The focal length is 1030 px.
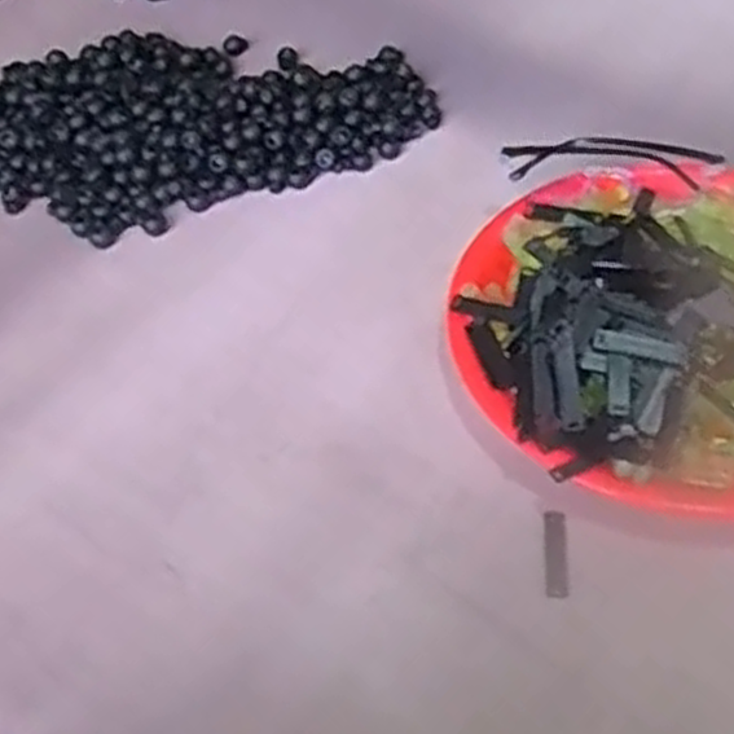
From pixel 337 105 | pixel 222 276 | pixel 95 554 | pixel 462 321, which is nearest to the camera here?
pixel 95 554

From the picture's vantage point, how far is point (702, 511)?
50.0cm

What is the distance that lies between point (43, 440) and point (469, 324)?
9.37 inches

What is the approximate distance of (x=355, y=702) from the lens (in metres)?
0.447

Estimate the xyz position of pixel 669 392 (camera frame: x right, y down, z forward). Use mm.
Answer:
(152, 13, 509)

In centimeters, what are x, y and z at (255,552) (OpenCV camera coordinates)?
(-5.4, 9.0, 50.5)

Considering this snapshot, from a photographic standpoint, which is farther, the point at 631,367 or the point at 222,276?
the point at 222,276

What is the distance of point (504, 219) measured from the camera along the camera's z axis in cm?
63.1

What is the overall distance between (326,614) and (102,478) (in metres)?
0.143

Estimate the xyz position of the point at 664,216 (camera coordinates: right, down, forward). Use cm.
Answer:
(17.6, -8.9, 60.0)

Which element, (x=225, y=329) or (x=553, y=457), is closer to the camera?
(x=553, y=457)

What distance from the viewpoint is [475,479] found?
0.528 metres

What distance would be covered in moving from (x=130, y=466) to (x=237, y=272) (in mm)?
156

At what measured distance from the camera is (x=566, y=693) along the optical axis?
0.445 metres

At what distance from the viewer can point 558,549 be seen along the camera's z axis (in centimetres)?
49.9

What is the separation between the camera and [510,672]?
1.477 ft

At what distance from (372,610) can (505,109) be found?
0.414m

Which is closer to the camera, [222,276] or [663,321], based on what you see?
[663,321]

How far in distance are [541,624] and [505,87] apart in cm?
43.7

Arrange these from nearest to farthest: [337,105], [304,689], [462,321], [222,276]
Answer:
[304,689] → [462,321] → [222,276] → [337,105]

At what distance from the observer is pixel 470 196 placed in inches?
26.05

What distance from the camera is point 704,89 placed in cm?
74.4

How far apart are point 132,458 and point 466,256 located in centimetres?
22.4
